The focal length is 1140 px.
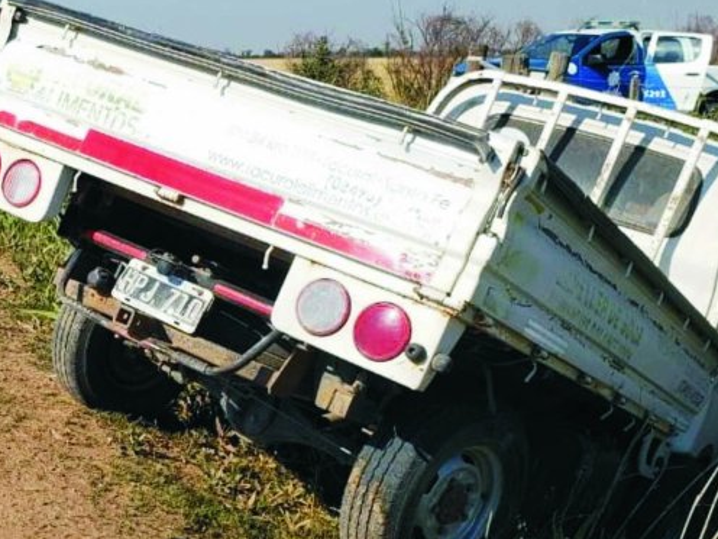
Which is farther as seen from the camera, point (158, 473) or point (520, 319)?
point (158, 473)

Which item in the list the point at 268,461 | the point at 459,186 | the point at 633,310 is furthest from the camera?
the point at 268,461

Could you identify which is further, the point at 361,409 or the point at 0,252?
the point at 0,252

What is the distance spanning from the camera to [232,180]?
3.86 meters

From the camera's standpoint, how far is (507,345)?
380 centimetres

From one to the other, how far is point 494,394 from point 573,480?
0.85 meters

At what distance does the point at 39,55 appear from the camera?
4.33 metres

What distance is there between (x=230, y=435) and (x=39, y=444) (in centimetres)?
102

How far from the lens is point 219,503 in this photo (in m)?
4.94

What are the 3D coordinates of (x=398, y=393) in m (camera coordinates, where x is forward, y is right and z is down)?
(4.02, 0.14, 0.43)

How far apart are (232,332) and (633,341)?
4.88ft

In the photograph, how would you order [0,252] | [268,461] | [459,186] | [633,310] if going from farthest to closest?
[0,252] > [268,461] > [633,310] > [459,186]

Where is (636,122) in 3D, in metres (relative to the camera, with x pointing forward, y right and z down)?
(5.94, 1.39, -0.75)

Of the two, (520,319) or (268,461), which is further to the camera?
(268,461)

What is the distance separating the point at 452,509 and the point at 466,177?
4.64 feet

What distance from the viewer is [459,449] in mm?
4130

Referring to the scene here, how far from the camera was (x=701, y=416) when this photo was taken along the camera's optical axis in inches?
208

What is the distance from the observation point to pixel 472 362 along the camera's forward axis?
4.15 metres

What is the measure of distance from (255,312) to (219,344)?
32cm

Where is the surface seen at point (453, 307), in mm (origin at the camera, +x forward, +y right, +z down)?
(3412, 276, 112)

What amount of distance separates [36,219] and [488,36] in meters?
14.5

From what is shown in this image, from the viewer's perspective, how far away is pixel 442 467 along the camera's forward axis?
415 centimetres

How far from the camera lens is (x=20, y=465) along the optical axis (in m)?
4.78
